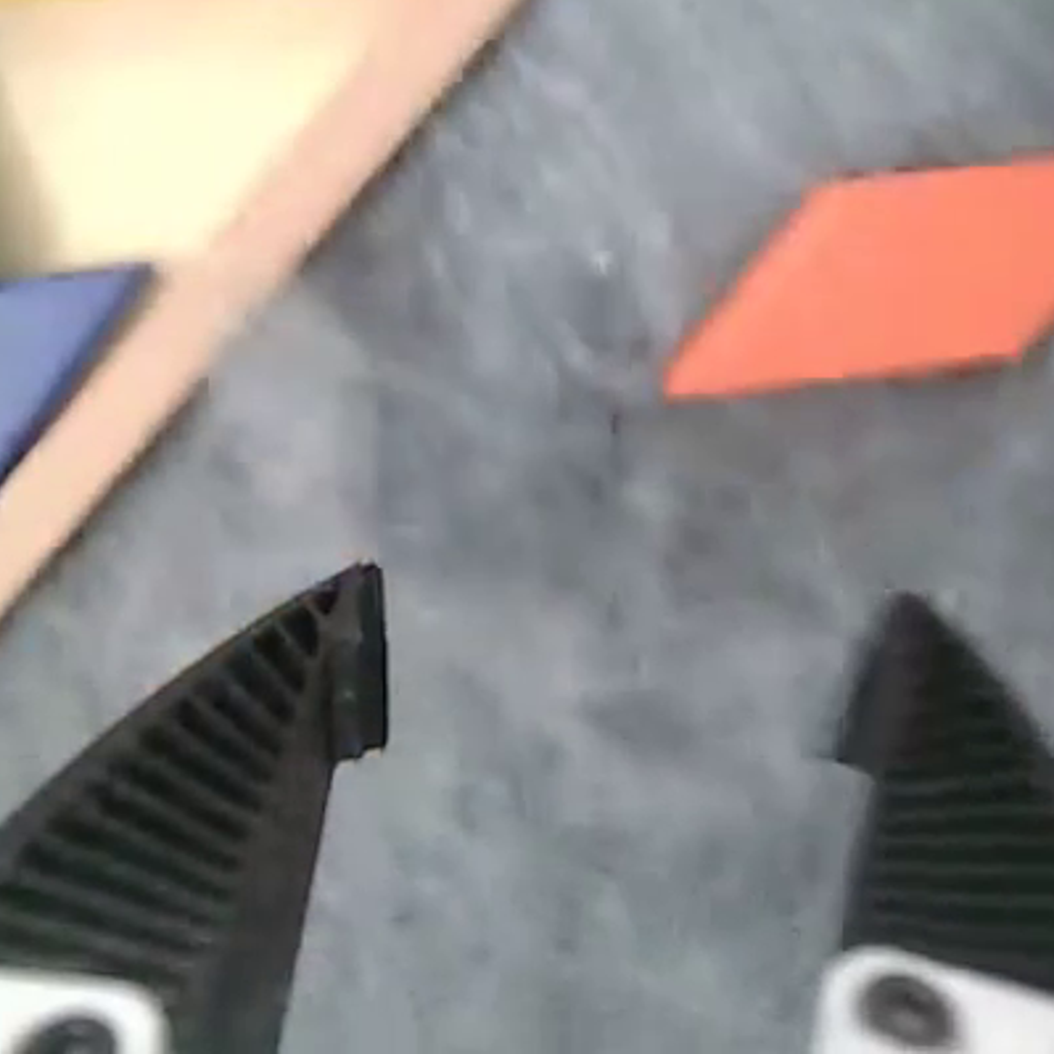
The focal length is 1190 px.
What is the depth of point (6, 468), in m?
0.153
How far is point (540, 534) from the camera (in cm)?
16.7
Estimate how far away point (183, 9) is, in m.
0.146
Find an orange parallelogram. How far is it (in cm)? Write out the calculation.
Pixel: (928, 265)
Endpoints: (913, 169), (935, 371)
Span in pixels = √((935 − 913)² + (371 − 169)²) = 203 px
Physical span ≈ 2.7 cm
Depth = focal length × physical span ÷ span in pixels = 1190 × 2.7 ÷ 203 = 15.8 cm
